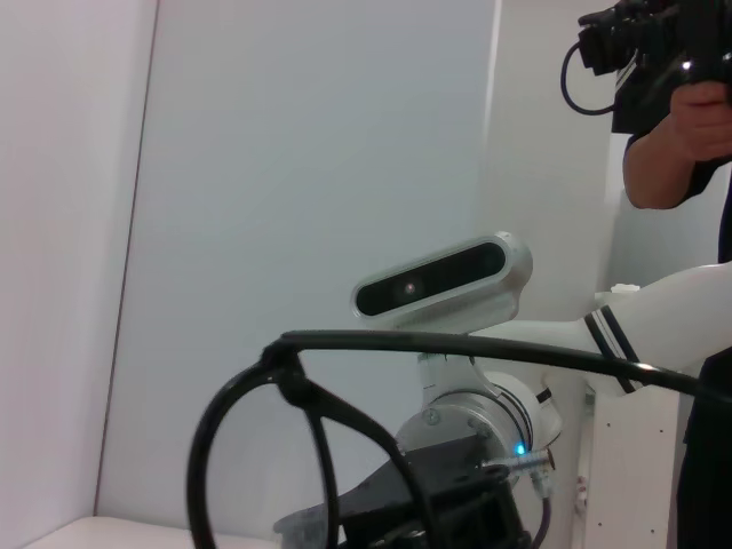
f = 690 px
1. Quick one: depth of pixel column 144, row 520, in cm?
Roughly 77.9 centimeters.
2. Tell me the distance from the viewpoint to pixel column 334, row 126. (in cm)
Roughly 77.9 centimeters.
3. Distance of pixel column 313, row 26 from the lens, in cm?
Roughly 79.1 centimeters.
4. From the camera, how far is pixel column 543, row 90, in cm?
Roughly 169.2 centimeters.
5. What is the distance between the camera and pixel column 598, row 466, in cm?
Roughly 173.6 centimeters.
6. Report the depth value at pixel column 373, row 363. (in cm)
Roughly 76.0 centimeters.
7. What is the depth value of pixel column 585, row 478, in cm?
Roughly 175.0 centimeters.
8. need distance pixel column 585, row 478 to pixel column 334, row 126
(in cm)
Roughly 132.0 centimeters.
